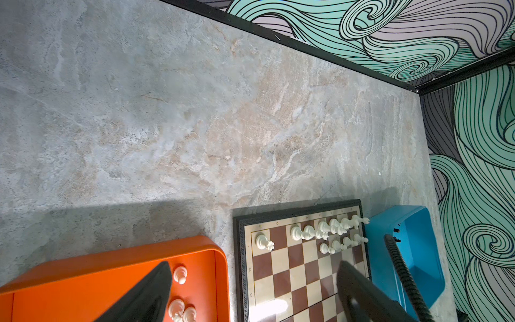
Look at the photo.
the orange tray @ 70,289 vertical displacement from gripper boresight, wrist camera	down by 4 inches
the board @ 287,290 vs the white pawn @ 263,244 nearest fingers	the white pawn
forward gap from the gripper tips along the tool axis to the bare brown square @ 261,260	5 inches
the orange tray @ 70,289 lateral offset from jaws	left by 7 inches
